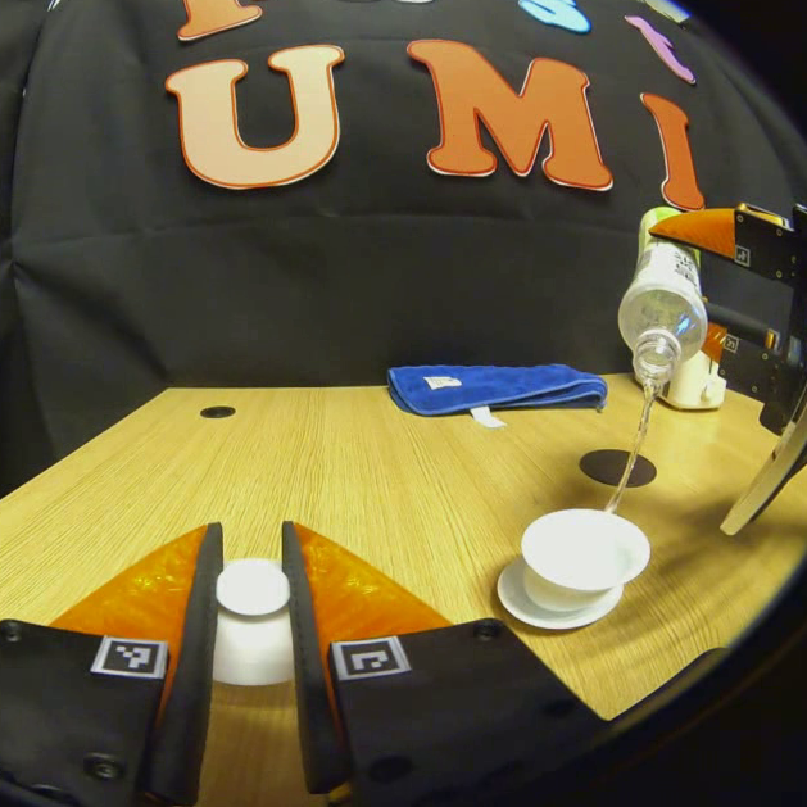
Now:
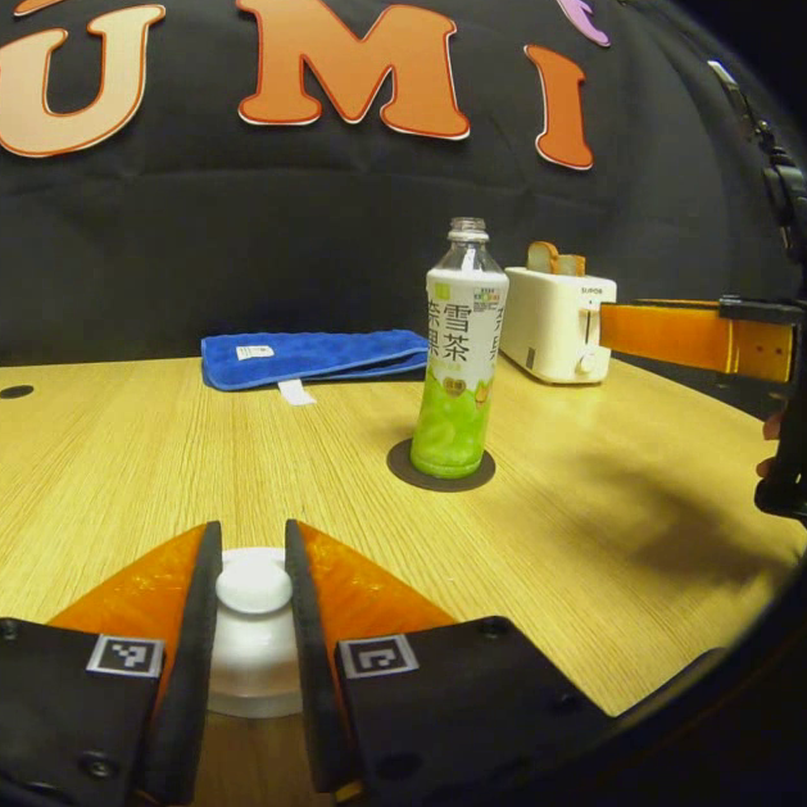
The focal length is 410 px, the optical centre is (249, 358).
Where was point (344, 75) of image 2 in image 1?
[511, 129]
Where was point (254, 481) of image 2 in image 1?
[491, 490]
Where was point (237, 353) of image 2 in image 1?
[428, 382]
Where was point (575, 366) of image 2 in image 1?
[701, 394]
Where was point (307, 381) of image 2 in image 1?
[493, 408]
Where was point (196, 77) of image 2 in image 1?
[379, 121]
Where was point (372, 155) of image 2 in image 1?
[537, 205]
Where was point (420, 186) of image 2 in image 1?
[575, 234]
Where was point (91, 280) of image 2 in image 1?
[289, 310]
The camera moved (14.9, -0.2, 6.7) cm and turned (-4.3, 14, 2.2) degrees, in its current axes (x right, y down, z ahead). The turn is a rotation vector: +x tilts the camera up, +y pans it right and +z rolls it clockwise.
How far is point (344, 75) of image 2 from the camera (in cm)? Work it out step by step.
In image 1: (511, 129)
Lens distortion: too large to triangulate
Depth by eye ≈ 47.1 cm
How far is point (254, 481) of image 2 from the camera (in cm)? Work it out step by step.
In image 1: (491, 490)
Lens distortion: too large to triangulate
Depth by eye ≈ 32.4 cm
